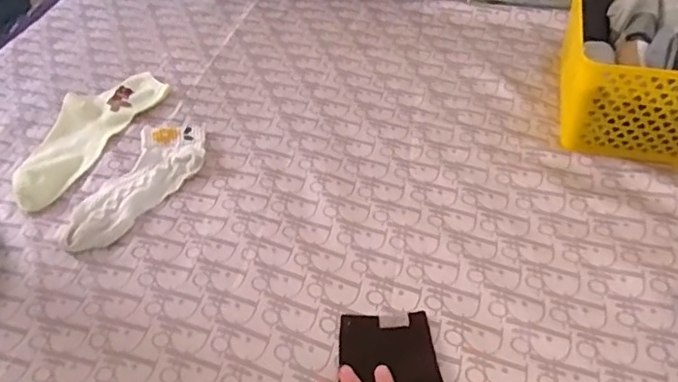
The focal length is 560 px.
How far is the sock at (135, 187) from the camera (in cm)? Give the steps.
Endpoints: (68, 251), (195, 125)
Real size ≈ 19.1 cm
Size in pixels = √((195 − 68)² + (251 − 125)²) = 179 px
Distance from the camera = focal length × real size ÷ size in pixels = 560 × 19.1 ÷ 179 = 59.8 cm
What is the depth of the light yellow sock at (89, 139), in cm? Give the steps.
Endpoints: (15, 200), (150, 72)
Real size ≈ 21.6 cm
Size in pixels = √((150 − 15)² + (200 − 72)²) = 186 px
Distance from the camera = focal length × real size ÷ size in pixels = 560 × 21.6 ÷ 186 = 65.0 cm
